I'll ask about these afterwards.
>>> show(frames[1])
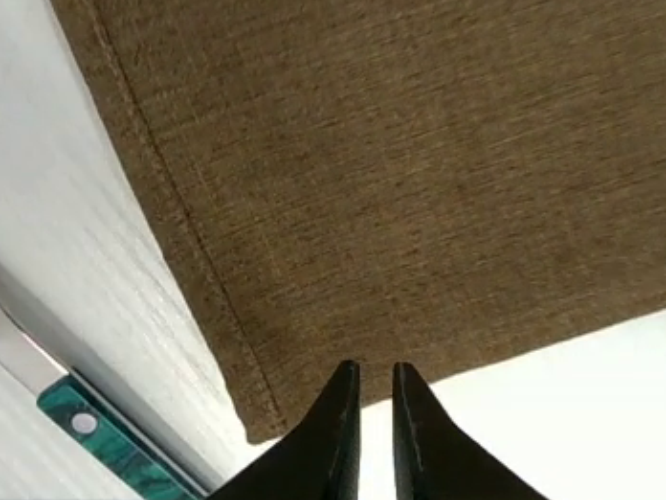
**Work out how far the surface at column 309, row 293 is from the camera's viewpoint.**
19.5 cm

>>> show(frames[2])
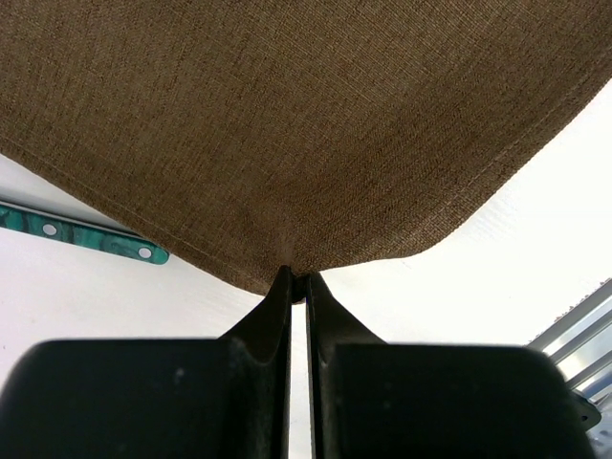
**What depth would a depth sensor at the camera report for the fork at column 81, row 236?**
18.4 cm

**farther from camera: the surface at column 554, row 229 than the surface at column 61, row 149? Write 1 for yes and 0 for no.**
1

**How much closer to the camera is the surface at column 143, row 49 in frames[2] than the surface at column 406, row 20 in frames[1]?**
2.5 cm

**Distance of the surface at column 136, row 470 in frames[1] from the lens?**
20.2 cm

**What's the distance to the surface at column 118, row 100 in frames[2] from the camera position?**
15.8 cm

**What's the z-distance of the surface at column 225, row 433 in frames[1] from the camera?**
21.0 cm

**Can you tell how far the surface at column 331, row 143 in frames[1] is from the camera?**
18.3 cm

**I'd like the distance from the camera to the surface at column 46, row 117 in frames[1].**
17.9 cm

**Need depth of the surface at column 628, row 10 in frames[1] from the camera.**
17.3 cm

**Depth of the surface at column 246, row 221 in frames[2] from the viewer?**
17.9 cm

